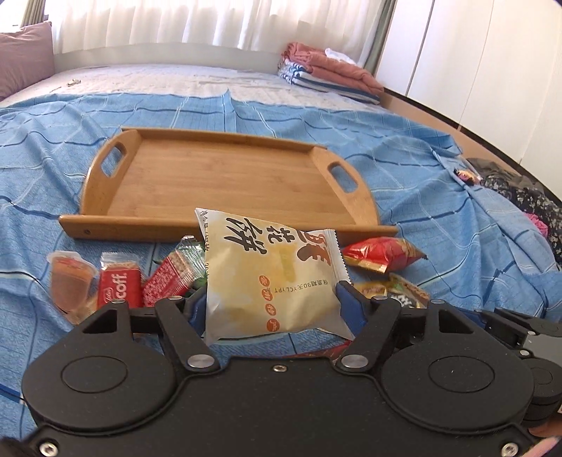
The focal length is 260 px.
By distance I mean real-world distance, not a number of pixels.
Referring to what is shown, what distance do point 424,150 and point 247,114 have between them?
0.566m

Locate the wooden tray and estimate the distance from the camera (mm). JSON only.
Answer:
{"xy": [224, 183], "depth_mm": 331}

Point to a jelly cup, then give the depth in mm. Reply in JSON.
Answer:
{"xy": [70, 277], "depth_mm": 145}

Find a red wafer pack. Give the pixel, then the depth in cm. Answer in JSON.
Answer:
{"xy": [175, 274], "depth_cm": 17.0}

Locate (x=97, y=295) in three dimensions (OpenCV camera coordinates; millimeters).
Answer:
(-133, 54, 152)

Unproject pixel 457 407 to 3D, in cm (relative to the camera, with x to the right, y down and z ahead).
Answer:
(3.8, 4.0, 3.5)

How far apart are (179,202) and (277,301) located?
19.3 cm

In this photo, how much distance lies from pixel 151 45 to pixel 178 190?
1.497 m

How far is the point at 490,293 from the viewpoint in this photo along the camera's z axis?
0.251m

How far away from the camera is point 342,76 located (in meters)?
1.267

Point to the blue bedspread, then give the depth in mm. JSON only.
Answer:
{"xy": [438, 210], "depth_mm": 437}

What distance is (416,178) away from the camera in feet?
1.779

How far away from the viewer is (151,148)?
364 millimetres

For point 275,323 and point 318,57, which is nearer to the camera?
point 275,323

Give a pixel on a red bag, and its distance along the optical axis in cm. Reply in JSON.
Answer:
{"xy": [379, 254], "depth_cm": 24.0}

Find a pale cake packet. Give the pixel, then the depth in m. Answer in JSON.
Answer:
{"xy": [270, 281], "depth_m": 0.140}

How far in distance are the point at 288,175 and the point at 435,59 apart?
4.091 ft

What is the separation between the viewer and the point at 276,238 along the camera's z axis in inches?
6.45

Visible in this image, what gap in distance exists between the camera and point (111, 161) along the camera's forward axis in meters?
0.303

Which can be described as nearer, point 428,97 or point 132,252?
point 132,252

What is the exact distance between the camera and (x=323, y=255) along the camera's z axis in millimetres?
168

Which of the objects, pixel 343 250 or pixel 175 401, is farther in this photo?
pixel 343 250

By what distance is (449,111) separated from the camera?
993 millimetres
